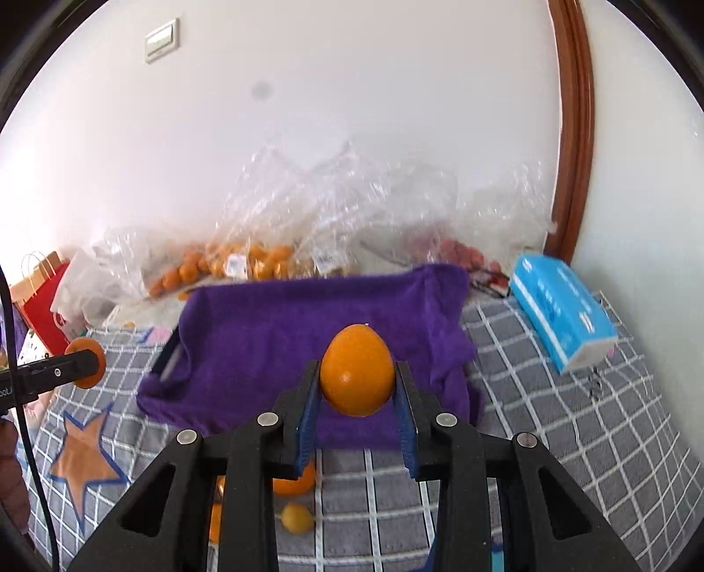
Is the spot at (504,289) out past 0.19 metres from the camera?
Yes.
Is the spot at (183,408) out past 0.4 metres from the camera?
No.
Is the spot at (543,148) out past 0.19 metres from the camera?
Yes.
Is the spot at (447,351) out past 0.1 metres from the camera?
Yes.
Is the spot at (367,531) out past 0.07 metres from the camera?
Yes.
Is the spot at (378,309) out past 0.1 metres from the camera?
Yes.
